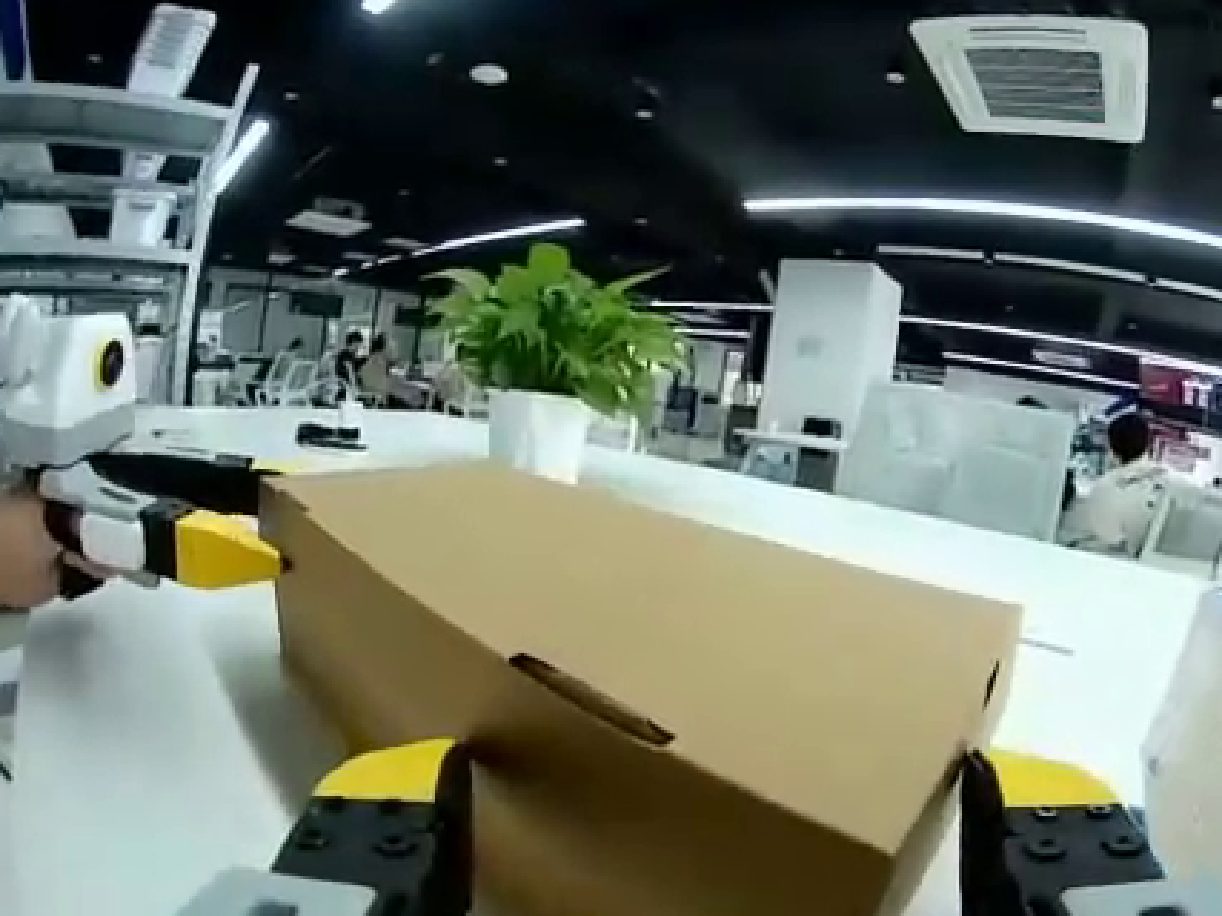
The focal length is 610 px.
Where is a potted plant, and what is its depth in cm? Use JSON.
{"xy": [562, 344], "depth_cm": 76.8}
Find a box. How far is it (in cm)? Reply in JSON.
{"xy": [719, 728], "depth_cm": 9.7}
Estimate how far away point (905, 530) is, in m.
0.884
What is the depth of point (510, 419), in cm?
81.1
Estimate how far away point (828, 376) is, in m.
5.139
